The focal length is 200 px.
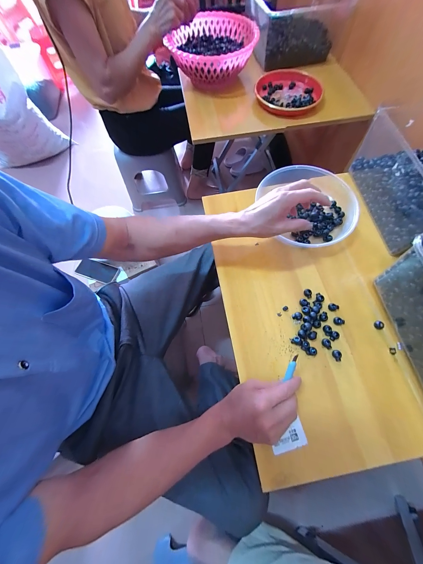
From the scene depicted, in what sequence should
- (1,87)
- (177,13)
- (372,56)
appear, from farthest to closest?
(1,87) > (372,56) > (177,13)

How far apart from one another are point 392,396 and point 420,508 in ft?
2.369

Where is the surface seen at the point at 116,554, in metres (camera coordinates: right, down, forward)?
(-0.412, 1.179, 0.906)

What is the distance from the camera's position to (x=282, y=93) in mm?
674

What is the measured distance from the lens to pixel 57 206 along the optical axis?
273mm

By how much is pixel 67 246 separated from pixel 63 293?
2.69 inches

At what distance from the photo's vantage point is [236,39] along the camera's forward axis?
745 millimetres

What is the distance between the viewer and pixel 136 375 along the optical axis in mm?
466

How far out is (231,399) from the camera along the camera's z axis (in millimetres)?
339

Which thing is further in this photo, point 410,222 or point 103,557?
point 103,557

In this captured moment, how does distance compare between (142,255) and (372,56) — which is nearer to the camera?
(142,255)

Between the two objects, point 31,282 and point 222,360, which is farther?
point 222,360

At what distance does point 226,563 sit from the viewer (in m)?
0.511

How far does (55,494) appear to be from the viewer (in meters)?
0.283

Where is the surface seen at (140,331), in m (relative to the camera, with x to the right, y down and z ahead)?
(-0.177, 0.123, 0.511)

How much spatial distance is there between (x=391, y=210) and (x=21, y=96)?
1802 mm

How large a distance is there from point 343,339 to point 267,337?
0.489 feet

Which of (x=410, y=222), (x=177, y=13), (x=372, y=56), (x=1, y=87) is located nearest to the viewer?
(x=410, y=222)

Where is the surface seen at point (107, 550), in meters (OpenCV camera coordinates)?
(-0.458, 1.187, 0.925)

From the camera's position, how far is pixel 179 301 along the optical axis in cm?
55.2

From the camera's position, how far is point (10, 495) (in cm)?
22.0

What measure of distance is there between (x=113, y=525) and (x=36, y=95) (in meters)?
2.591

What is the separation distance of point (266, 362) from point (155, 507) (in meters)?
1.206
